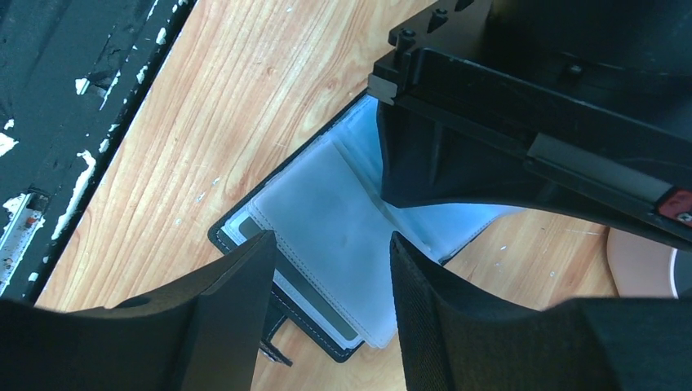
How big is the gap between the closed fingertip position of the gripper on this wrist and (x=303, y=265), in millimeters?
36

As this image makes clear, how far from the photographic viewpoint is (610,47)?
2.90 inches

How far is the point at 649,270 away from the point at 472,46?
0.619 ft

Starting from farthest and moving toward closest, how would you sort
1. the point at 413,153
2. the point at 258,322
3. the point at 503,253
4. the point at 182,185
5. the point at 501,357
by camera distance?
the point at 503,253
the point at 182,185
the point at 413,153
the point at 258,322
the point at 501,357

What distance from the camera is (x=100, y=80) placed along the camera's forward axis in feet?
0.528

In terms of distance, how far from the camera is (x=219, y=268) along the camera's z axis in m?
0.100

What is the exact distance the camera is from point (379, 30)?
0.598ft

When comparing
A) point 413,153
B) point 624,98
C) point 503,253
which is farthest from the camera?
point 503,253

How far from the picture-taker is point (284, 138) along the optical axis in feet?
0.588

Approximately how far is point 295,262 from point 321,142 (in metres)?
0.062

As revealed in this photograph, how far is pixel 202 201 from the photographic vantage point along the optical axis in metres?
0.175

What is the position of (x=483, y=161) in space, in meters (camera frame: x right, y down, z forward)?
(0.051, -0.011, 0.126)

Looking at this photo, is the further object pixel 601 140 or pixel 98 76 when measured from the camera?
pixel 98 76

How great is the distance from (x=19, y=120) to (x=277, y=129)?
0.114m

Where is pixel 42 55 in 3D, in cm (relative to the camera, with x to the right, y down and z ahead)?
(-13.4, -6.1, 15.5)

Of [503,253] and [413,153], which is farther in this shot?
[503,253]

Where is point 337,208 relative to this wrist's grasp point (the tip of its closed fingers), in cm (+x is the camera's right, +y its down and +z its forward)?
(0.3, -1.2, 3.1)

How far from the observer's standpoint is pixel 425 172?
0.148 meters

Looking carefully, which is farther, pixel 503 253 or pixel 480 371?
pixel 503 253

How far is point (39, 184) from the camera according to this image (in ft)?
0.529

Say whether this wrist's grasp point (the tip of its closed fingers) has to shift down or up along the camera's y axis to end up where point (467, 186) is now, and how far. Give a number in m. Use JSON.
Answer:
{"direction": "up", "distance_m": 0.022}

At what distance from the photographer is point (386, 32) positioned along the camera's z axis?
183 millimetres

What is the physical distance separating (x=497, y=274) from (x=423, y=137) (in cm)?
12.1

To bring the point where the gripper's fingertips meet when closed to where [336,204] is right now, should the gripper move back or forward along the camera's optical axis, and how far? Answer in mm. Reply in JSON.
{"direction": "forward", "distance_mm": 31}

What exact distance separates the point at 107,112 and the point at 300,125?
91 millimetres

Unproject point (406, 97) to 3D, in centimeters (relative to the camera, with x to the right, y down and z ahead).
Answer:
(1.8, -2.7, 9.9)

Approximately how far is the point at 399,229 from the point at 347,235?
0.028 meters
